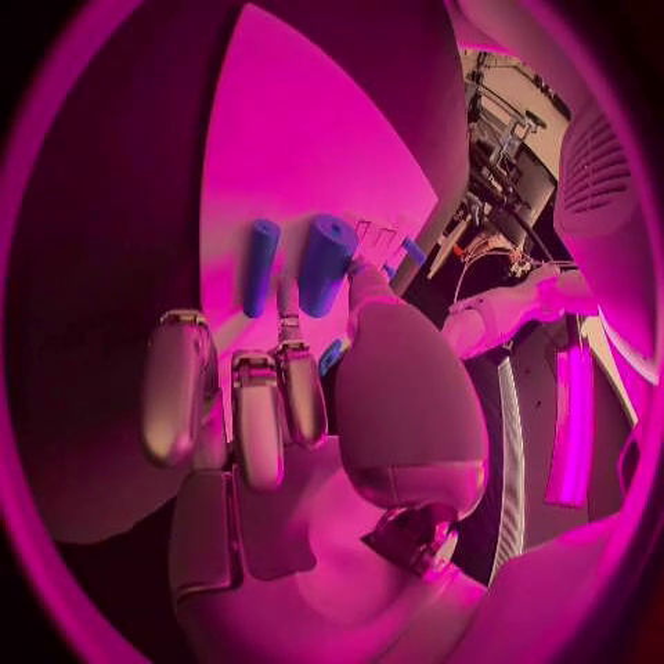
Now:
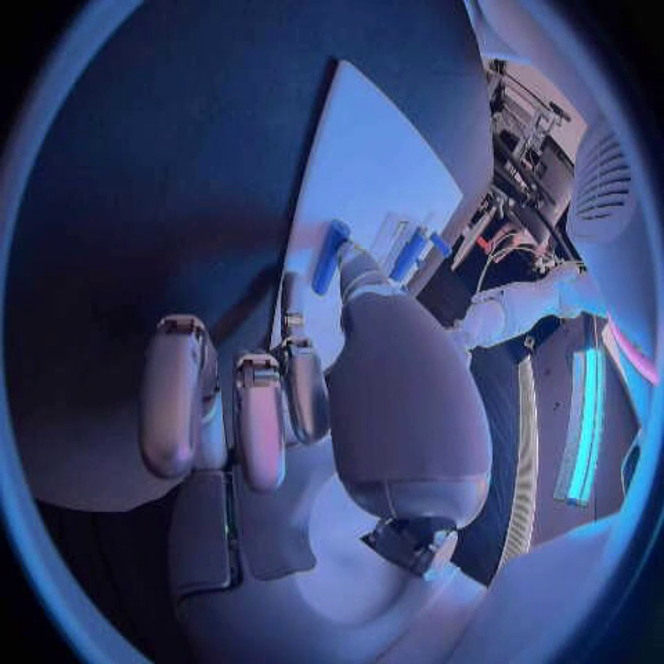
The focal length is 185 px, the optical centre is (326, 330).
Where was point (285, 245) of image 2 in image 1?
[197, 257]
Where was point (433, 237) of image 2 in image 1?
[406, 243]
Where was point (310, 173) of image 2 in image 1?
[214, 157]
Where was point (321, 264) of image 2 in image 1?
[249, 279]
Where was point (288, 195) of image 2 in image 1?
[187, 191]
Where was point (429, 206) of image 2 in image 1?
[399, 207]
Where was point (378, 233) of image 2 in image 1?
hidden
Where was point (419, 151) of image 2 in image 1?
[382, 135]
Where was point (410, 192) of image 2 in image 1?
[372, 187]
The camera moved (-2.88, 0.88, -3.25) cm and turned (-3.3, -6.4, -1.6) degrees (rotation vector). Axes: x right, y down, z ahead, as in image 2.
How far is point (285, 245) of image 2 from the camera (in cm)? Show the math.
Match in image 1: (197, 257)
Lens distortion: too large to triangulate
Estimated depth ≈ 11.5 cm
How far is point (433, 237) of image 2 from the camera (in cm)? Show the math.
Match in image 1: (406, 243)
Lens distortion: too large to triangulate
Estimated depth ≈ 27.6 cm
